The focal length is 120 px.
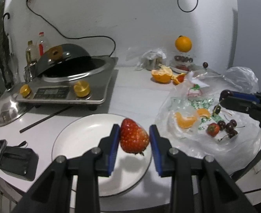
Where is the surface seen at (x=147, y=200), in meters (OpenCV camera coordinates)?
(0.026, 0.148, 0.144)

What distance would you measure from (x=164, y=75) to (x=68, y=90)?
363 mm

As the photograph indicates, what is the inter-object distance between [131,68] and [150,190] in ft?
2.07

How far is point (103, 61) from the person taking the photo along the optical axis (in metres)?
0.46

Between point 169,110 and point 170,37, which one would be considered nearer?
point 169,110

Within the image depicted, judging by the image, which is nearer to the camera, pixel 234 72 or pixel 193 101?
pixel 234 72

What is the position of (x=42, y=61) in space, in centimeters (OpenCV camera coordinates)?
(-36.3, -17.5, 36.6)

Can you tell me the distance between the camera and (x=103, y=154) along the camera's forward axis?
79 millimetres

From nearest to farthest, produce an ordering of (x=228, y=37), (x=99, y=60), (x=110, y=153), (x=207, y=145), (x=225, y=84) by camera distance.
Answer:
1. (x=110, y=153)
2. (x=207, y=145)
3. (x=225, y=84)
4. (x=99, y=60)
5. (x=228, y=37)

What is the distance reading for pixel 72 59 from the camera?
0.40 m

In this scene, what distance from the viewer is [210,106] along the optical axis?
341 millimetres

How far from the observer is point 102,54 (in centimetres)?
65.1

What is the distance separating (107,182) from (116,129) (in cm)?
11.6

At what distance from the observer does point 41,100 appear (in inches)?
10.39

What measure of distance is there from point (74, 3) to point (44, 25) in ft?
0.79

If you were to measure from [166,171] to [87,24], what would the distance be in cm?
74.2

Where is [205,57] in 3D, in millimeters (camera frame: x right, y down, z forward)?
(563, -352, 708)

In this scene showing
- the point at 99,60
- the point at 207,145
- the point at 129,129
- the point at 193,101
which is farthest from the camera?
the point at 99,60

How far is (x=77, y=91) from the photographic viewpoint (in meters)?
0.25

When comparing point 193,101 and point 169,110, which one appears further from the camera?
point 193,101

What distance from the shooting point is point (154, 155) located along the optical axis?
0.09 meters

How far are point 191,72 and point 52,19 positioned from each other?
805 millimetres

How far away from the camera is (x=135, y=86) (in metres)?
0.47
